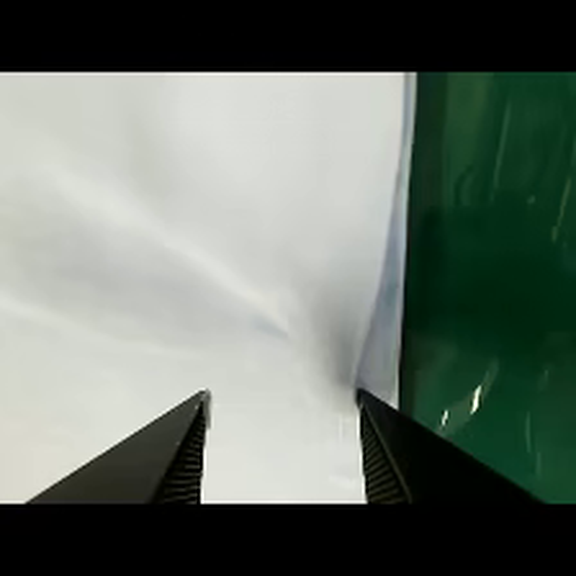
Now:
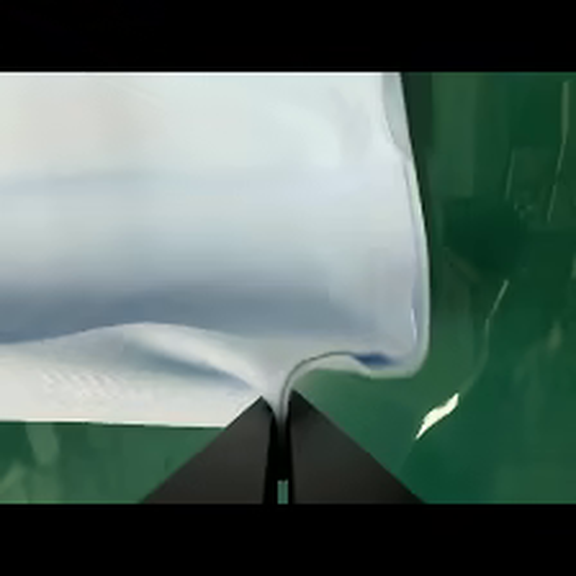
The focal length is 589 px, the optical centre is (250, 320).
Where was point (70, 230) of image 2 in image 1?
out of view
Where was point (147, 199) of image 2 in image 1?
out of view
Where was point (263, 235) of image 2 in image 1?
out of view
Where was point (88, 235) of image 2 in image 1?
out of view
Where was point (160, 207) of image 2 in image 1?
out of view
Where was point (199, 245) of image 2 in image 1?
out of view
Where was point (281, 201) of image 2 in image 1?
out of view
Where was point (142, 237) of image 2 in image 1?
out of view
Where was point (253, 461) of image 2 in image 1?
on the gripper
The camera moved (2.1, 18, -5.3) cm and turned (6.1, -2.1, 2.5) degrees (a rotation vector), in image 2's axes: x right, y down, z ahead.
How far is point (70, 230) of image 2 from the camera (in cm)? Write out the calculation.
Match in image 1: out of view, so can't triangulate
Depth by eye ≈ 26.8 cm
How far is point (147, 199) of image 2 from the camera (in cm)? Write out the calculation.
Match in image 1: out of view, so can't triangulate
Depth by eye ≈ 26.1 cm
